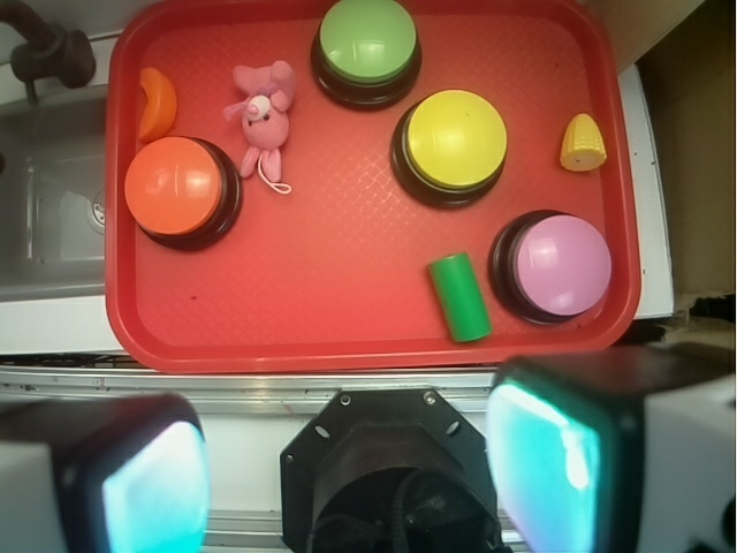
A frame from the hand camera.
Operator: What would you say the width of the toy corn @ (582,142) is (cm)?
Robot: About 3.2 centimeters
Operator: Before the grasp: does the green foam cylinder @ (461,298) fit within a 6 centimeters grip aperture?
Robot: Yes
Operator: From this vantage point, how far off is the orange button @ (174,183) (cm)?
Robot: About 26.5 centimeters
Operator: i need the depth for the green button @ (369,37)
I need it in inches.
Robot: About 10.4 inches
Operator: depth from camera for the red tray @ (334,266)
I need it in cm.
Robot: About 29.5 centimeters
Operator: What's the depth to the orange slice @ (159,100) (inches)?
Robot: About 11.1 inches
